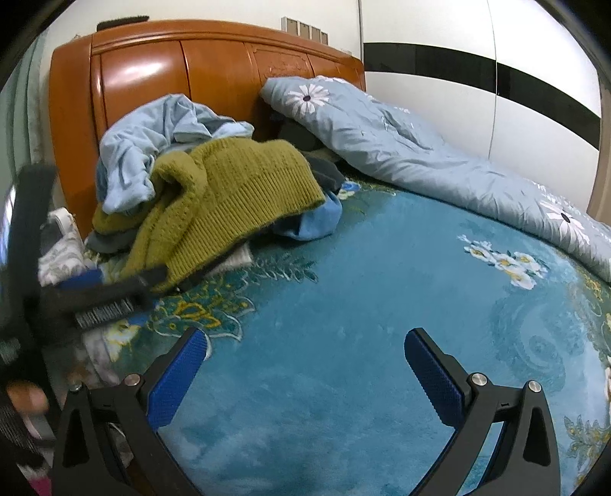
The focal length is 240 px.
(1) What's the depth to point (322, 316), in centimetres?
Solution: About 25.5 centimetres from the camera.
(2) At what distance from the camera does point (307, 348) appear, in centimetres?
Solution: Looks like 22.2 centimetres.
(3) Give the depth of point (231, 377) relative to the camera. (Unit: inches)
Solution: It's roughly 7.6 inches from the lens.
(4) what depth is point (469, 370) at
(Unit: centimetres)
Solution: Depth: 18.3 centimetres.
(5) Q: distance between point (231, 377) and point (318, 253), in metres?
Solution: approx 0.220 metres
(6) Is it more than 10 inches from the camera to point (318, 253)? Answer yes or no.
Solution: yes
